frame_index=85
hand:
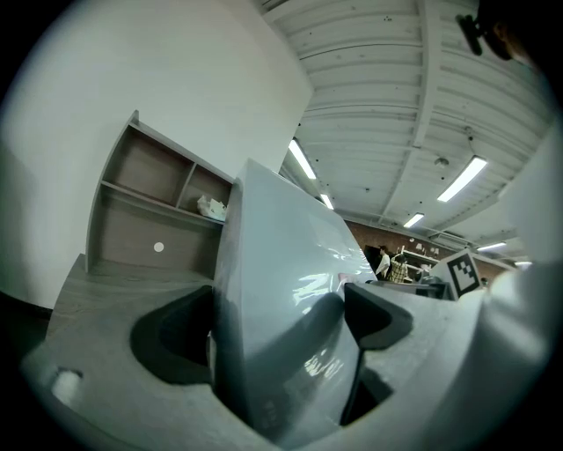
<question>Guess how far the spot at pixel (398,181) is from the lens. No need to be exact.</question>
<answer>Around 6 feet</answer>
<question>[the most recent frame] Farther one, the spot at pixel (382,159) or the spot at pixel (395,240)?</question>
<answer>The spot at pixel (395,240)</answer>
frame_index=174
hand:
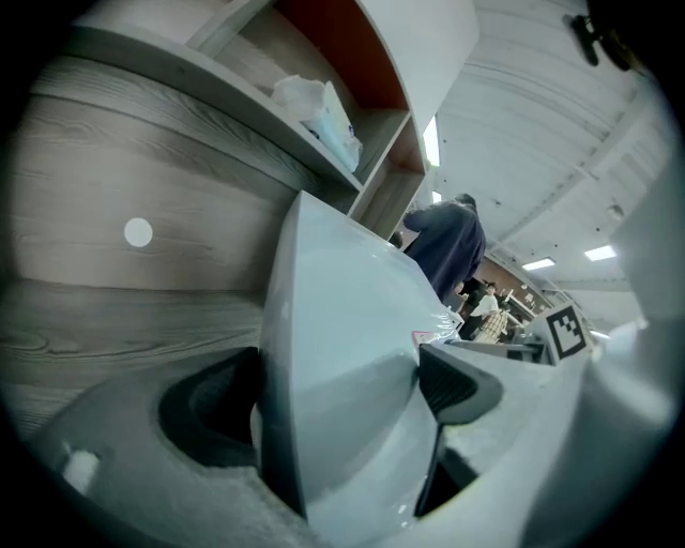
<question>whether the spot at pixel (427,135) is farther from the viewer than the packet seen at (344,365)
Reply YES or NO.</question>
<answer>YES</answer>
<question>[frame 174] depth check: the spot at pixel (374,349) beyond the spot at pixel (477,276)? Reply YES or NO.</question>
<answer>NO</answer>
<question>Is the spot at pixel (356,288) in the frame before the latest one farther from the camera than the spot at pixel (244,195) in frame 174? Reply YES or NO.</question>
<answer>NO</answer>
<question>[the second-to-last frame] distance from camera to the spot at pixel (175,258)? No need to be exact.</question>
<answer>Around 2 feet</answer>
